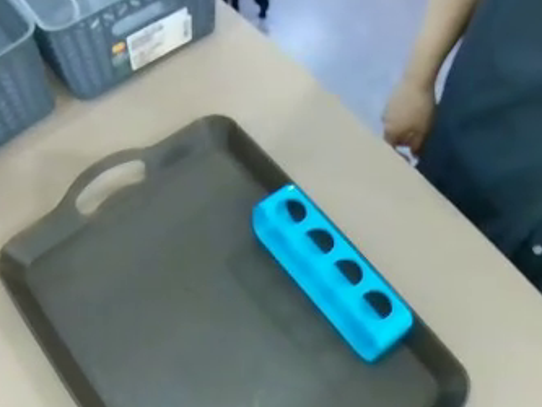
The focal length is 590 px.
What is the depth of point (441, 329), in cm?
54.3
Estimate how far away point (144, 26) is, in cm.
61.1
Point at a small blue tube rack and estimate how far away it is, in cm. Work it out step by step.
Position in the image: (329, 269)
Edges: (268, 198), (395, 344)
Apparent size = sqrt((395 - 268)**2 + (344 - 198)**2) = 194 px
Actual size ~ 17.1 cm
Depth = focal length * actual size / apparent size = 590 * 17.1 / 194 = 52.0 cm
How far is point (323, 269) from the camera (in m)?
0.501
